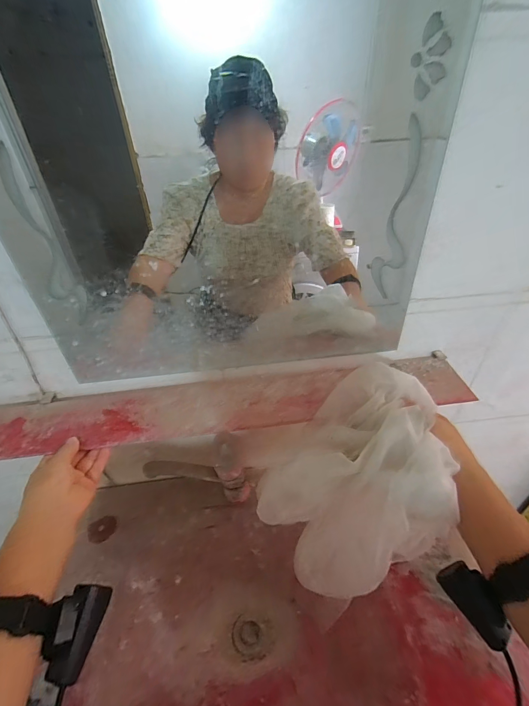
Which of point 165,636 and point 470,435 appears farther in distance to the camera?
point 470,435

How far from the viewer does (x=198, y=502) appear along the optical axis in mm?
629

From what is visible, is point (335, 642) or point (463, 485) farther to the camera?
point (335, 642)

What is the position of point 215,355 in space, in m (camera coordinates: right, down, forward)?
(-0.074, 0.004, 0.488)

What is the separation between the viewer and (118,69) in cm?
168.5

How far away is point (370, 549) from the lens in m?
0.364

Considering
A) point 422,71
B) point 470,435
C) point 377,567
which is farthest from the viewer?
point 470,435

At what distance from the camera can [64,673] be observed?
0.273m

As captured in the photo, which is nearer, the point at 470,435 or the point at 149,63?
the point at 470,435

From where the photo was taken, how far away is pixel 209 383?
511mm

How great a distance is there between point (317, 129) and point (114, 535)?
70.89 inches

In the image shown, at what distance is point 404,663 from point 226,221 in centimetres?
94.6

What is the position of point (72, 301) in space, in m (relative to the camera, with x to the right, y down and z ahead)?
(-0.243, -0.065, 0.412)

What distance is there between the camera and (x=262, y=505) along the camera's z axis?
1.291 feet

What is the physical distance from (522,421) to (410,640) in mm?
519

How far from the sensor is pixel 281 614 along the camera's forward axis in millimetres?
591

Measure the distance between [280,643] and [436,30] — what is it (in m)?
0.857

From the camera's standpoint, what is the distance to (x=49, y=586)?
11.80 inches

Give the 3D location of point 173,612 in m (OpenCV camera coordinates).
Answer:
(-0.163, 0.465, 0.583)

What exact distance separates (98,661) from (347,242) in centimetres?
160.4

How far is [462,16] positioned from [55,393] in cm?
65.4

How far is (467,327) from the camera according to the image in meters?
0.525

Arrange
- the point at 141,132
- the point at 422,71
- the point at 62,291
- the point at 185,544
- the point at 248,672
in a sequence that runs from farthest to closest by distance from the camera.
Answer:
the point at 141,132 > the point at 185,544 > the point at 248,672 > the point at 62,291 > the point at 422,71
